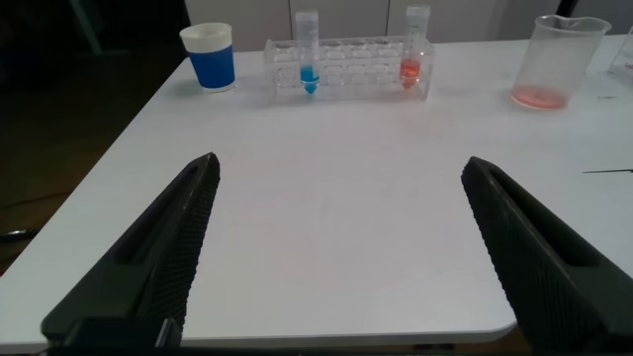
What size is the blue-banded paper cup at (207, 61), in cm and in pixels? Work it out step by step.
Real span ≈ 10.6 cm
Edges: (205, 24), (210, 91)
Span in the image = √((210 − 205)² + (91 − 24)²) = 67 px
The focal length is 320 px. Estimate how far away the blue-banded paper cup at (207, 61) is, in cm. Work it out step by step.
Distance from the camera = focal length × real span / span in the image = 320 × 10.6 / 67 = 50.6 cm
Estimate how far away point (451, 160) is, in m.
0.361
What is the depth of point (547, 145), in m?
0.375
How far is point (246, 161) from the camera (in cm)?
37.7
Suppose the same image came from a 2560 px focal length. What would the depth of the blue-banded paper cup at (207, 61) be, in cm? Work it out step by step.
Distance from the camera = focal length × real span / span in the image = 2560 × 10.6 / 67 = 405.0 cm
